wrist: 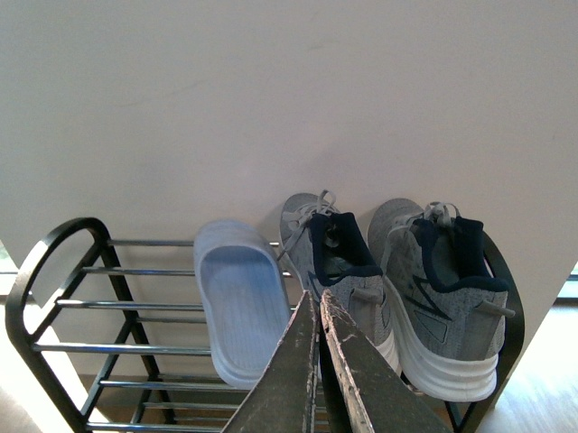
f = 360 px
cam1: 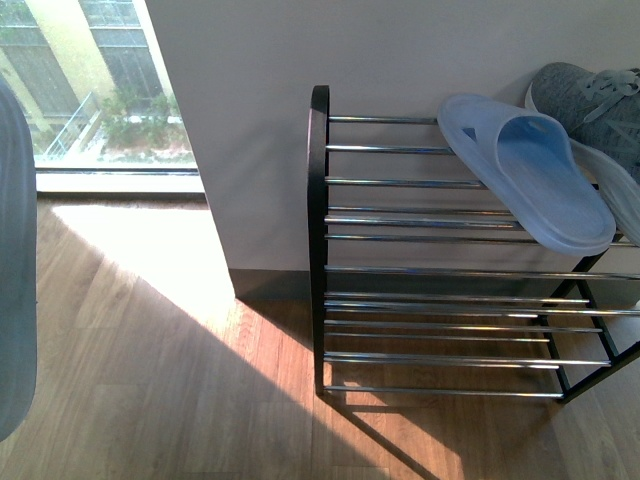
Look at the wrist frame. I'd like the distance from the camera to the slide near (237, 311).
38.5 cm from the camera.
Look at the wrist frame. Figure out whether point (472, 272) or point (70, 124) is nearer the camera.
Point (472, 272) sits closer.
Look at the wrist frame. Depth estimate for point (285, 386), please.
Close to 6.4 cm.
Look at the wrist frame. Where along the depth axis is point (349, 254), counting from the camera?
Approximately 35.0 cm.
